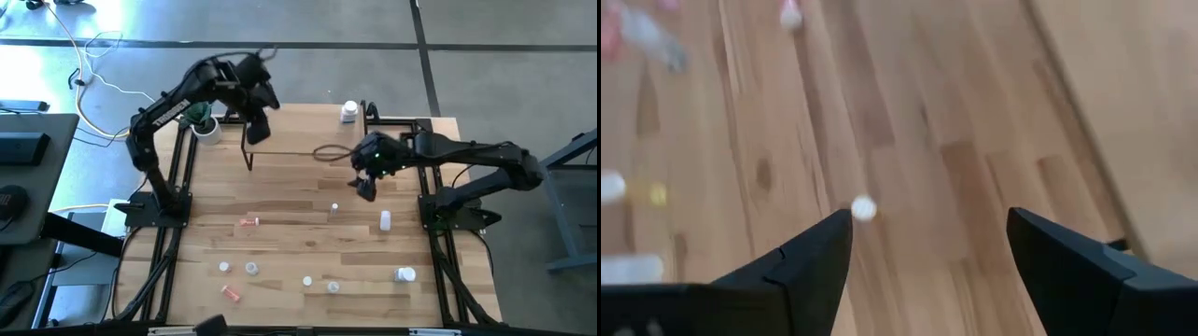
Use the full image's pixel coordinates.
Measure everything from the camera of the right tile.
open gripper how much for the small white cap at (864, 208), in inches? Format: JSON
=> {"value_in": 1.1}
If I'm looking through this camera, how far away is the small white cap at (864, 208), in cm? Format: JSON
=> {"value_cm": 32.2}
